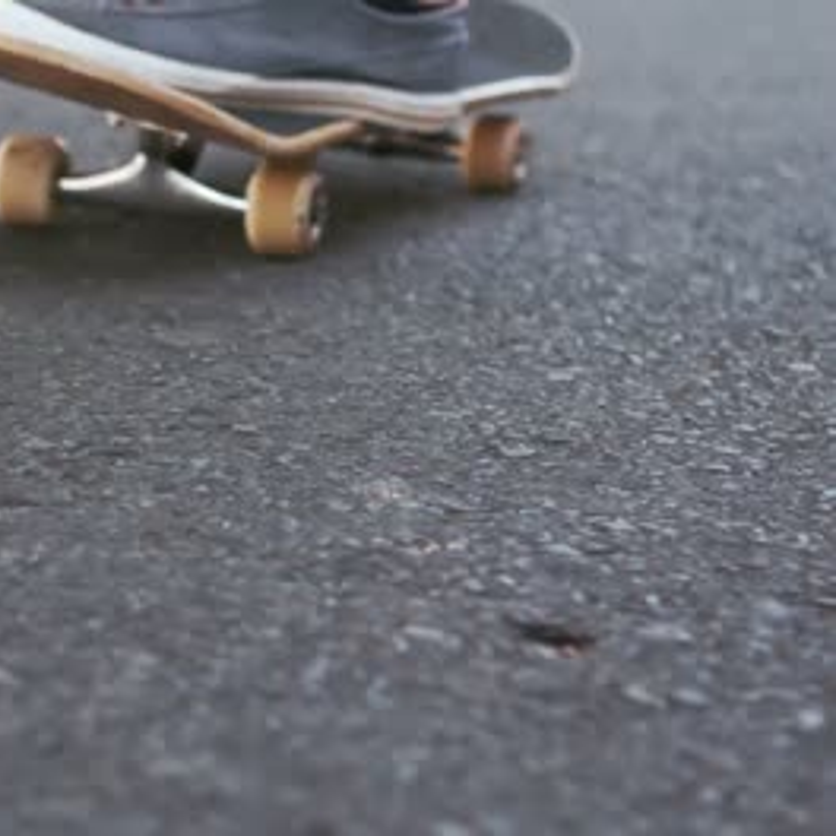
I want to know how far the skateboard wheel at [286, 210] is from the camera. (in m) Around 1.68 m.
